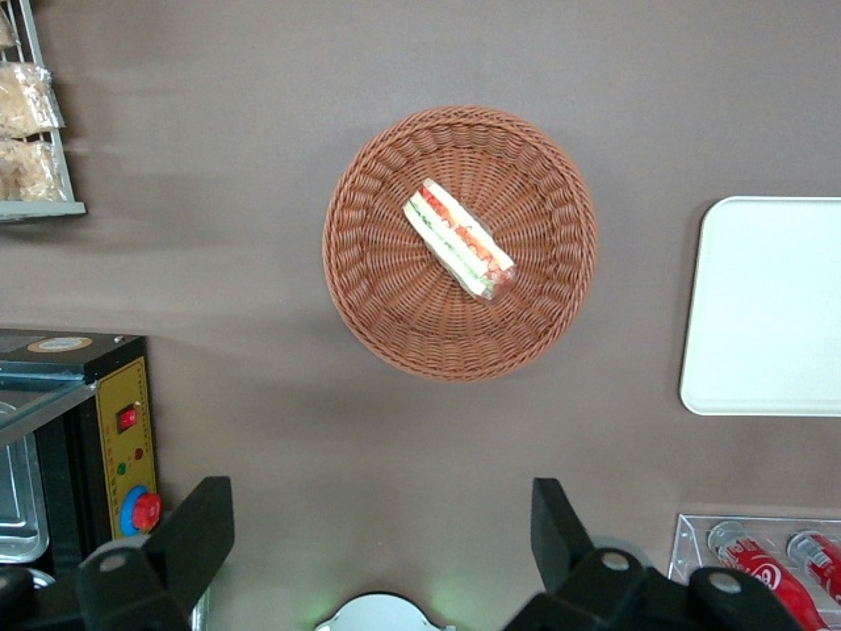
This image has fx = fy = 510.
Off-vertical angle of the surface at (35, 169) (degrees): 78
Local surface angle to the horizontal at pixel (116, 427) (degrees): 89
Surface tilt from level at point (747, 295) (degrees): 0
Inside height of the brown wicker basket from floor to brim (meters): 0.045
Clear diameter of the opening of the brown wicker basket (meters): 0.273
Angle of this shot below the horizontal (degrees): 77
